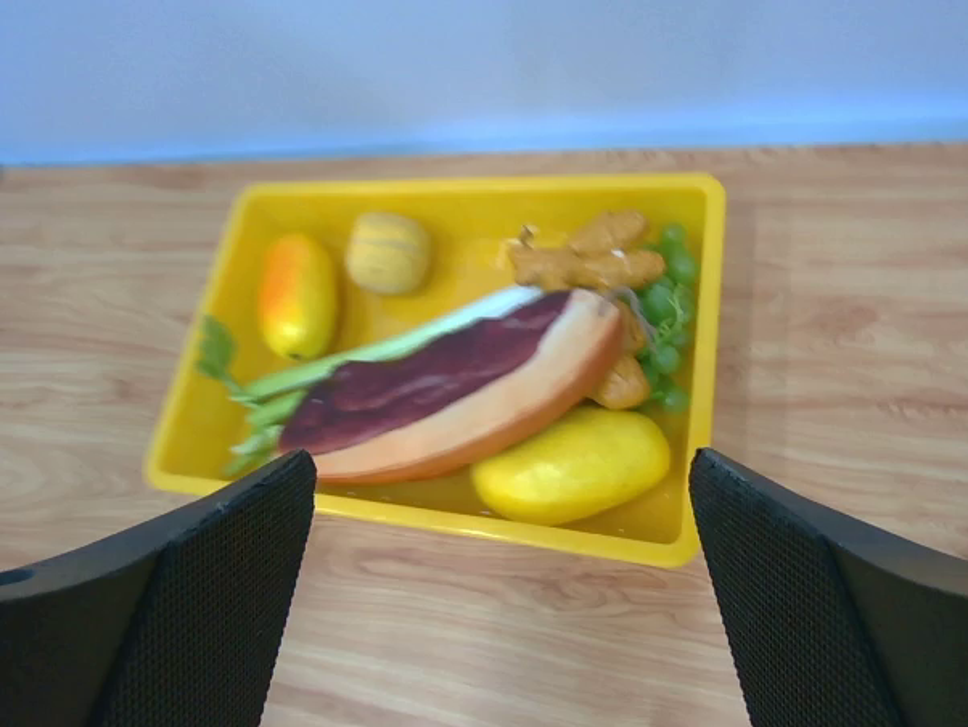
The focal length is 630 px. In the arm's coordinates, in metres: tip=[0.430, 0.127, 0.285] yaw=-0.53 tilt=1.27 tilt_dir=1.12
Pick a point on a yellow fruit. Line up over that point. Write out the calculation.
Yellow fruit: pixel (598, 457)
Spot straight below the gripper: (614, 577)
Offset right in the picture: about 0.000 m
Offset up in the picture: about 0.061 m
Picture right, in the arm's axes = (cos(yaw), sin(yaw)) = (cos(-0.53), sin(-0.53)) = (0.863, -0.506)
Picture up, in the arm's axes = (-sin(yaw), cos(yaw)) = (0.506, 0.863)
Move = offset right * picture right + offset up * picture up = 0.000 * (0.863, -0.506) + 0.061 * (0.506, 0.863) = (0.031, 0.053) m
Goal = tip + move = (0.430, 0.127) + (0.031, 0.053) = (0.461, 0.180) m
Length of the move = sqrt(0.031^2 + 0.053^2) = 0.061 m
Lined up before the move (within 0.02 m)? 0.061 >= 0.02, so no
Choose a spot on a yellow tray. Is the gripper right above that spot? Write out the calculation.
Yellow tray: pixel (470, 216)
Spot straight below the gripper: (614, 577)
Offset right in the picture: about -0.086 m
Offset up in the picture: about 0.256 m
Picture right, in the arm's axes = (cos(yaw), sin(yaw)) = (cos(-0.53), sin(-0.53)) = (0.863, -0.506)
Picture up, in the arm's axes = (-sin(yaw), cos(yaw)) = (0.506, 0.863)
Move = offset right * picture right + offset up * picture up = -0.086 * (0.863, -0.506) + 0.256 * (0.506, 0.863) = (0.055, 0.264) m
Goal = tip + move = (0.430, 0.127) + (0.055, 0.264) = (0.485, 0.391) m
Length of the move = sqrt(0.055^2 + 0.264^2) = 0.270 m
Lined up (within 0.02 m)? 0.270 >= 0.02, so no
